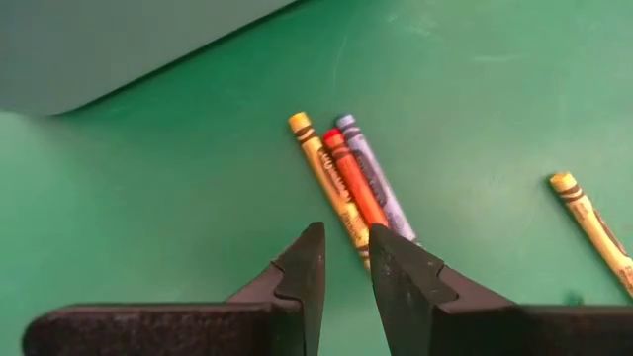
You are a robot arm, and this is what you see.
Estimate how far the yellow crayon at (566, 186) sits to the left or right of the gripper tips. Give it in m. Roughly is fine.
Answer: For the yellow crayon at (566, 186): 0.10 metres right.
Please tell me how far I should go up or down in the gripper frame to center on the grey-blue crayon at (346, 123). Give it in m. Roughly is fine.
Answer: It's 0.03 metres up in the gripper's frame.
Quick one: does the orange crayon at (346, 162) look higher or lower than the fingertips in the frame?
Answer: In the frame, the orange crayon at (346, 162) appears higher than the fingertips.
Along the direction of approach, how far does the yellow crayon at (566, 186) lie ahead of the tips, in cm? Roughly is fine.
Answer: Still 4 centimetres.
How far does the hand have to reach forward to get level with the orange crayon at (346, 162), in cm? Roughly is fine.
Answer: 4 centimetres forward.
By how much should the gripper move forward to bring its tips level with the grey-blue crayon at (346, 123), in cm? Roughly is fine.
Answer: Around 5 centimetres to go.
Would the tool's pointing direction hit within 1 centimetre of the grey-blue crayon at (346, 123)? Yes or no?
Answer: No.
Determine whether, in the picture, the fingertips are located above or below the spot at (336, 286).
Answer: In the picture, the fingertips are above the spot at (336, 286).
